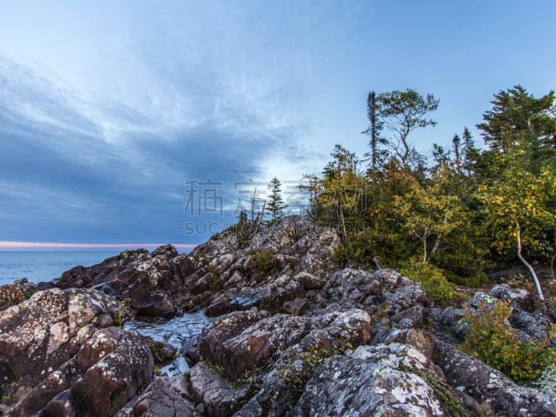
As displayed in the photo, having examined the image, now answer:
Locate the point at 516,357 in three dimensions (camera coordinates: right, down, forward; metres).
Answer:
(5.94, 3.71, 6.46)

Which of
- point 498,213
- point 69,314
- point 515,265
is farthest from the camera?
point 515,265

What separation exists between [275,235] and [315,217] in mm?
5736

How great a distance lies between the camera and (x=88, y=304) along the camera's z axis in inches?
396

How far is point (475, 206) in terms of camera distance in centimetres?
2645

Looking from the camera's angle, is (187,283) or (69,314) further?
(187,283)

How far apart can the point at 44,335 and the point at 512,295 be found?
19.4 m

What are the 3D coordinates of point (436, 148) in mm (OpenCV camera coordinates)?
(33114, -12499, 54111)

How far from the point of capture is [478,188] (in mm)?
12458

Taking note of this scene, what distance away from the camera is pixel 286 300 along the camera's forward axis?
1779cm

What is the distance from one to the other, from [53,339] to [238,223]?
39956mm

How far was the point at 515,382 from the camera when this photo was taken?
20.6 feet

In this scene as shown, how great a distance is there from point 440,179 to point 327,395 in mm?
20799

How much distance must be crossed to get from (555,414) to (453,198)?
1762cm

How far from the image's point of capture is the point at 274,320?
996 cm

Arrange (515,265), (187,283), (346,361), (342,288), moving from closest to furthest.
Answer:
(346,361) → (342,288) → (515,265) → (187,283)

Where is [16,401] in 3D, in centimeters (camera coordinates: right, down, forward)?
(-797, 590, 778)

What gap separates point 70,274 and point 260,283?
1165 inches

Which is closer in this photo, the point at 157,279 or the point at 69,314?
the point at 69,314

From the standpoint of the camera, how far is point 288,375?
619 centimetres

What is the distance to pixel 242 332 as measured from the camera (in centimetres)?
1008

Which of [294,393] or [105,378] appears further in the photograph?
[105,378]

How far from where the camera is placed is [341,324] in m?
7.99
